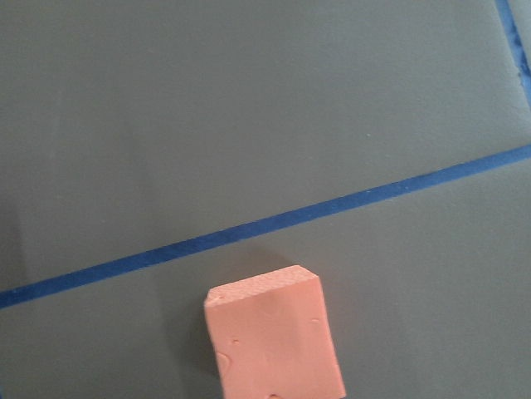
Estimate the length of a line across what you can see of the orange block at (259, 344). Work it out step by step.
True size ≈ 5.6 cm
Edges: (215, 355), (329, 329)
Size in pixels = √((329 - 215)² + (355 - 329)²) = 117 px
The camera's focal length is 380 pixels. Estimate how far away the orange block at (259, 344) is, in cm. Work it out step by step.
Depth = focal length × true size / size in pixels = 380 × 5.6 / 117 = 18.2 cm
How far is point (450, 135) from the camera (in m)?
0.263
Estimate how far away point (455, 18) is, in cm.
26.8
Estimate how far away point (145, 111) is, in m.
0.247
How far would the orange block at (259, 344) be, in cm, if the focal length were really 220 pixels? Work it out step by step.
Depth = focal length × true size / size in pixels = 220 × 5.6 / 117 = 10.5 cm
